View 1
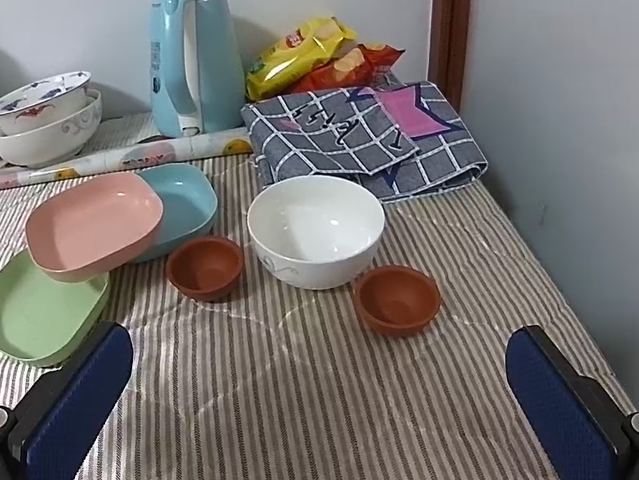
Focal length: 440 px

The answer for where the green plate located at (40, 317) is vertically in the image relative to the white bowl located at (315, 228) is down.
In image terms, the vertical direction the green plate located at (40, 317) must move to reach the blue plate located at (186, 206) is up.
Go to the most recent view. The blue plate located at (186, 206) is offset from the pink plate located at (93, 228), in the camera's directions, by 8.4 cm right, 2.2 cm up and 7.2 cm forward.
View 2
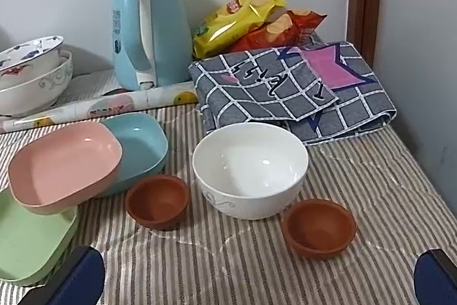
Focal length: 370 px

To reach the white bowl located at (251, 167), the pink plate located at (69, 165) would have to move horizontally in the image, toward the right.
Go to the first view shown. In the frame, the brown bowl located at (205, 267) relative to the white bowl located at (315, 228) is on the left.
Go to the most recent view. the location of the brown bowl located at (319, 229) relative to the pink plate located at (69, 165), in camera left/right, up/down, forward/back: 30.0 cm right, 6.2 cm down and 4.6 cm back
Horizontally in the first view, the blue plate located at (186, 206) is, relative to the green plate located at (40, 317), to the right.
